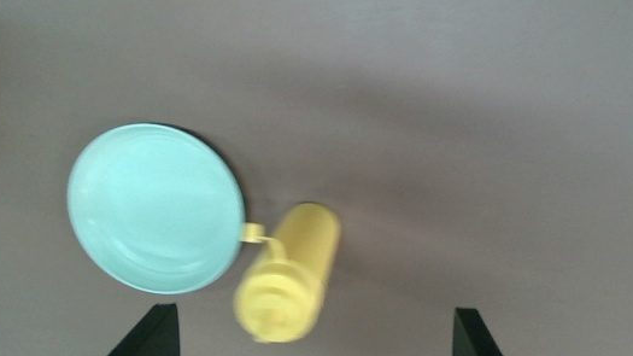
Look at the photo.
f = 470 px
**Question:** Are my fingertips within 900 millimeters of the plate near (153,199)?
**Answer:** Yes.

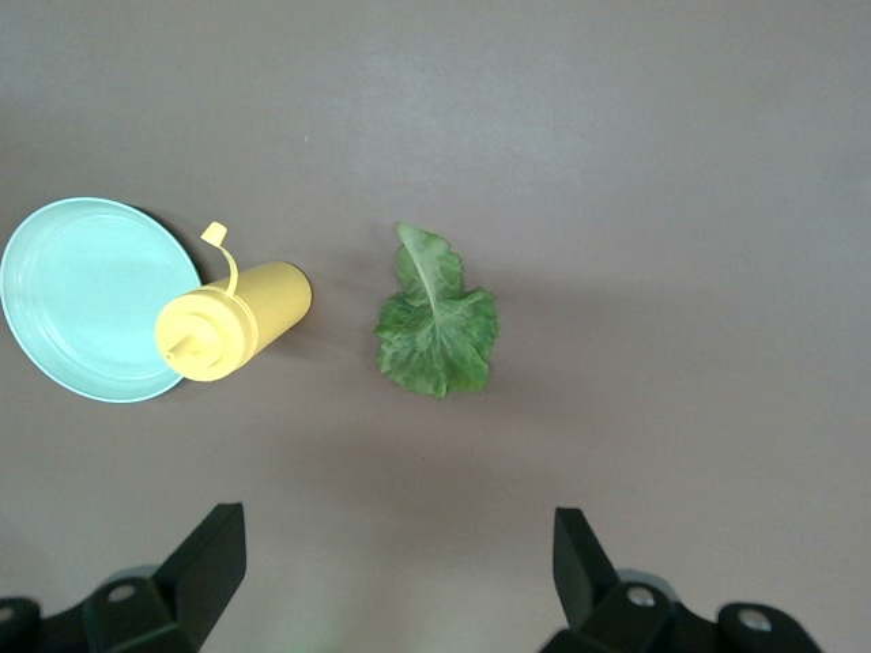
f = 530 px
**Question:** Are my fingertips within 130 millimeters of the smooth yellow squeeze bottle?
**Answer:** No.

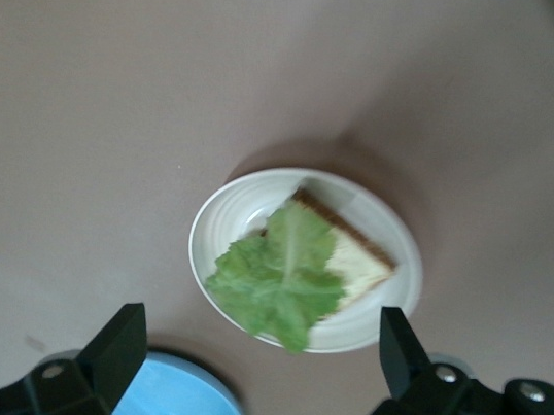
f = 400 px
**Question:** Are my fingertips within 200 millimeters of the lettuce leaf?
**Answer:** Yes.

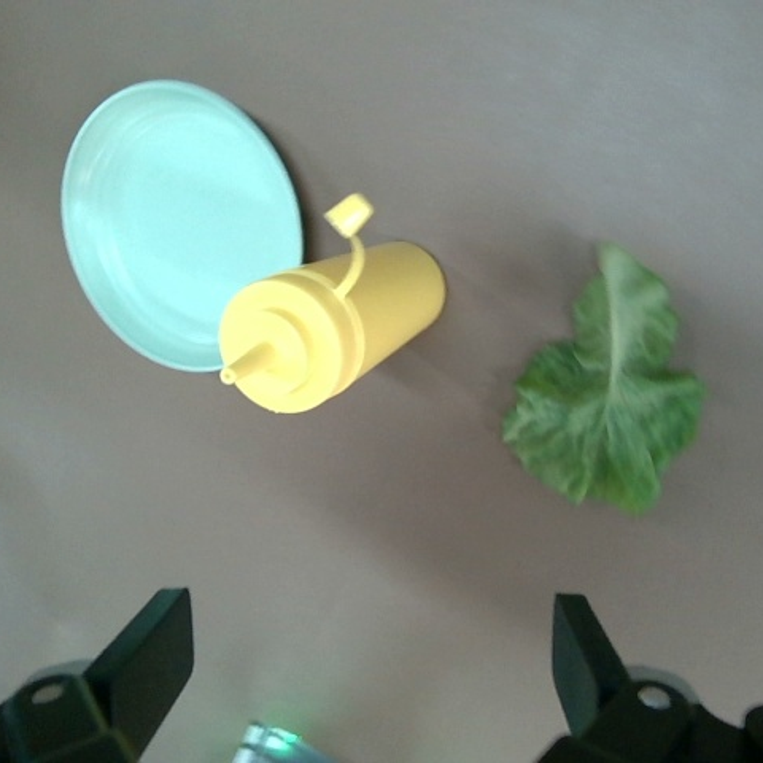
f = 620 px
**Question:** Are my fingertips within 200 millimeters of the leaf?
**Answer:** No.

